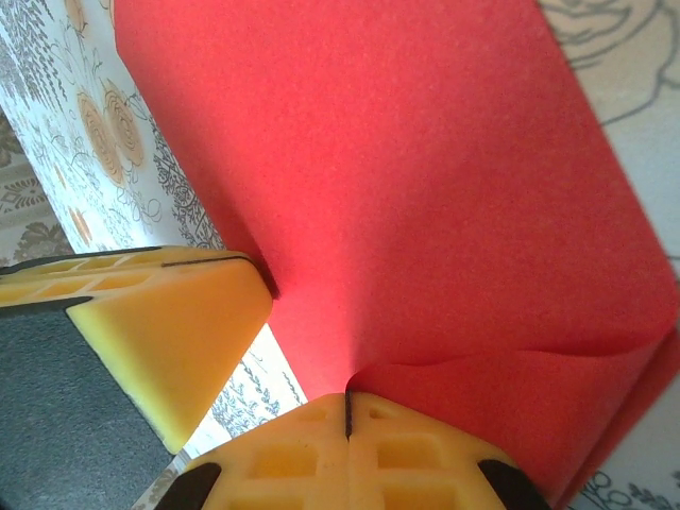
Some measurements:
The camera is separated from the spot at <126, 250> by 12.1 centimeters.
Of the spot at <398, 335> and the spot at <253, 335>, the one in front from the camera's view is the spot at <398, 335>.
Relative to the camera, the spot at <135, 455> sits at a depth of 8.1 centimeters.
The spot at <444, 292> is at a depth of 6.1 centimeters.
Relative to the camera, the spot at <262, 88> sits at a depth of 7.4 centimeters.
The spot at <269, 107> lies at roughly 7.5 centimeters from the camera.
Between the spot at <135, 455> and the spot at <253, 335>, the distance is 3.3 centimeters.
